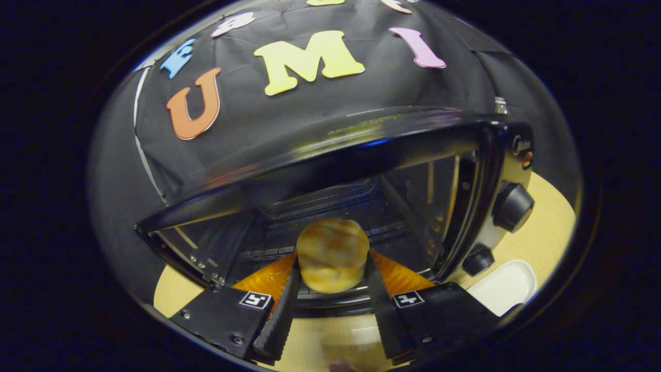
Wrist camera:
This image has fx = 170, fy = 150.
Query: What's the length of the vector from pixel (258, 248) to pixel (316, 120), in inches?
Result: 17.9 inches
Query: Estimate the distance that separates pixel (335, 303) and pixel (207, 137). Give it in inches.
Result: 26.6 inches
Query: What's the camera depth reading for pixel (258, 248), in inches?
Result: 9.2 inches
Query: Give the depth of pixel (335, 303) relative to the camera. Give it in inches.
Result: 5.7 inches
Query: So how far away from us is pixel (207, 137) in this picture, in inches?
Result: 18.2 inches
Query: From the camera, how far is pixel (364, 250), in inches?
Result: 4.9 inches
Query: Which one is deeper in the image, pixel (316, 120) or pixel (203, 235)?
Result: Pixel (316, 120)
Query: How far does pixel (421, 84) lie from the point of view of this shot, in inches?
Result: 16.6 inches
